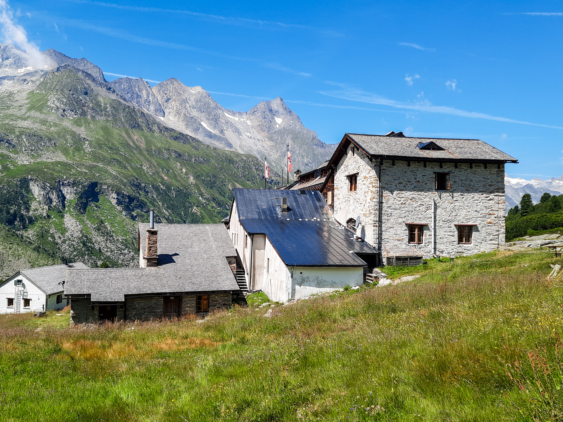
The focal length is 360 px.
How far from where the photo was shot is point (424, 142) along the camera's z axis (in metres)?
31.8

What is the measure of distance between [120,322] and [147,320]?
296 centimetres

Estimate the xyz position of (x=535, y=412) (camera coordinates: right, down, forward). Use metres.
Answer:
(2.80, 2.24, 4.26)

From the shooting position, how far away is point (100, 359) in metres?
10.1

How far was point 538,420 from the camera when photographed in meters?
4.07

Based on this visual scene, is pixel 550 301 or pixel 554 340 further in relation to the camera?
pixel 550 301

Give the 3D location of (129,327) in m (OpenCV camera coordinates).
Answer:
(-8.59, 6.57, 19.46)

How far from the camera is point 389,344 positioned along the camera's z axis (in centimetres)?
766

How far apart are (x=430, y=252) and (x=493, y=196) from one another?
6.82 m

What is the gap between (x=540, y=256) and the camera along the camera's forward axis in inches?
874

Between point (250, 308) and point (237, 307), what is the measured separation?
179 centimetres

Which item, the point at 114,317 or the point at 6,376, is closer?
the point at 6,376

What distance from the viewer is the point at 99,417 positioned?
6.17m

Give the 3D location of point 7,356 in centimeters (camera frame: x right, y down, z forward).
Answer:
(-799, 427, 975)

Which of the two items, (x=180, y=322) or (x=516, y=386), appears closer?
(x=516, y=386)

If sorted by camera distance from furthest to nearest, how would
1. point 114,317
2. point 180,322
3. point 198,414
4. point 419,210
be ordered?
point 419,210
point 114,317
point 180,322
point 198,414

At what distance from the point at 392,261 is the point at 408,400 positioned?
2383 centimetres

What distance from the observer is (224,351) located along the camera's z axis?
1014 centimetres

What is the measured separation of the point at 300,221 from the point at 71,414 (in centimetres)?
2810

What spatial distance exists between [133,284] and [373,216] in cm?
1877

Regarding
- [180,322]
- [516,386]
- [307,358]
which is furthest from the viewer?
[180,322]

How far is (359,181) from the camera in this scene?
3075 cm

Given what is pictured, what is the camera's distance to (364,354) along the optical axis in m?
7.34
